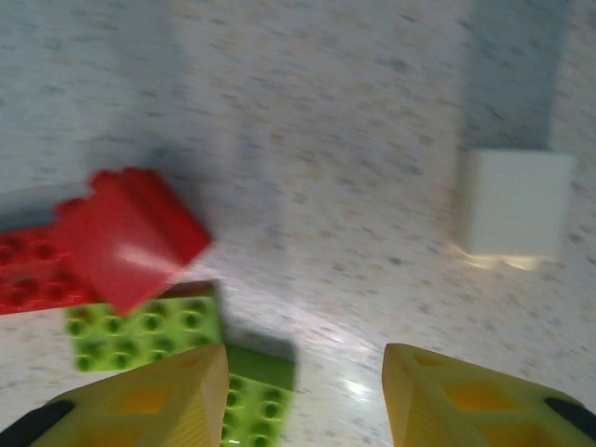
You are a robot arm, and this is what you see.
To line up with the lime green brick at (169, 326), does the gripper go right or left?
left
Should the gripper move down or up in the image if it needs to back off from the red lego at (128, 237)?
down
Without touching the camera, which way should the red lego at (128, 237) be moved sideways so that it's centred horizontally in the frame?
right
